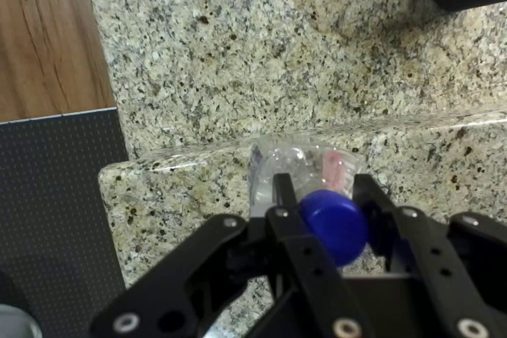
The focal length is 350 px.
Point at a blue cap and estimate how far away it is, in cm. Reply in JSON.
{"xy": [334, 218], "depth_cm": 14.6}
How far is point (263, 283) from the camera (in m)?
0.43
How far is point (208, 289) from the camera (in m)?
0.10
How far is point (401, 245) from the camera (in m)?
0.11
